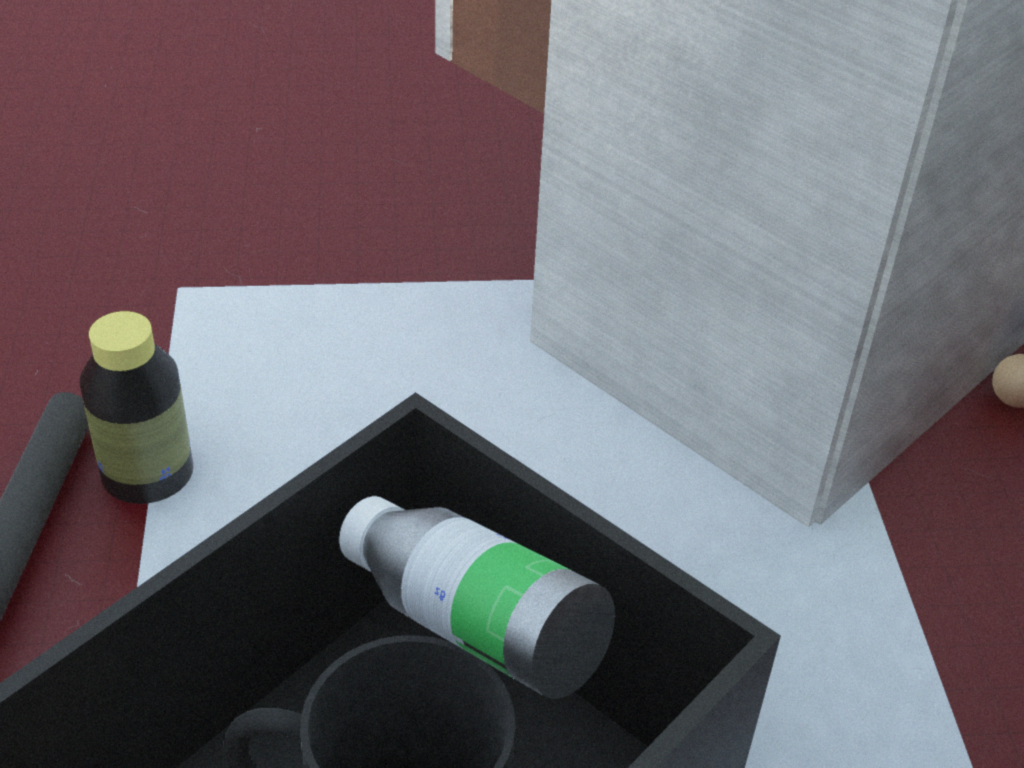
Behind point x=935, y=112, at a greater camera distance, sits point x=40, y=158, by 16 inches.
The Euclidean distance from the bottle located at x=135, y=411 to point x=93, y=32 measures 20 inches.
In camera coordinates, the bottle located at x=135, y=411 has a depth of 28 inches.
